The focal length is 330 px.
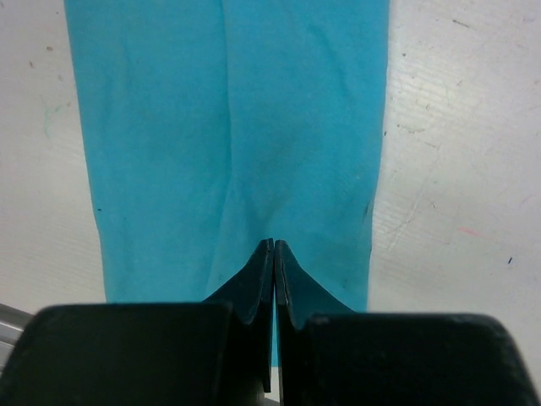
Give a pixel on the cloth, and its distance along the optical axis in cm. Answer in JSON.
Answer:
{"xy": [229, 127], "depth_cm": 19.1}

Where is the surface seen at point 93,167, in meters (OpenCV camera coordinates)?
(-0.115, -0.025, 0.206)

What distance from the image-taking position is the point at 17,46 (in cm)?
19.1

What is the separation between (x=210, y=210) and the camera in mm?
206

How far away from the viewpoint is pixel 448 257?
0.673 ft

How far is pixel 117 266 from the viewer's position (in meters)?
0.220

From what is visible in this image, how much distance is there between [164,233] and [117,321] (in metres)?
0.186

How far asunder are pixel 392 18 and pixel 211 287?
0.189 metres

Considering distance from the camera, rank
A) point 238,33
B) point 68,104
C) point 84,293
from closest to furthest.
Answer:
point 238,33, point 68,104, point 84,293

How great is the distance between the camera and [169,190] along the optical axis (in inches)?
8.00

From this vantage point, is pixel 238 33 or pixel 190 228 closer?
pixel 238 33

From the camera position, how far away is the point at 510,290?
0.682 ft

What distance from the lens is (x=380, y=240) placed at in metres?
0.206

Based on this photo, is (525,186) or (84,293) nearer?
(525,186)

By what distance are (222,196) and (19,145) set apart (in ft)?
0.438

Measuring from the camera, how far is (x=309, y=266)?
0.690 feet

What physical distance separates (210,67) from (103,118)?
0.239 ft

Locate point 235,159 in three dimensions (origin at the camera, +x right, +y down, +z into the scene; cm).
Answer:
(-2.4, -2.9, 19.4)
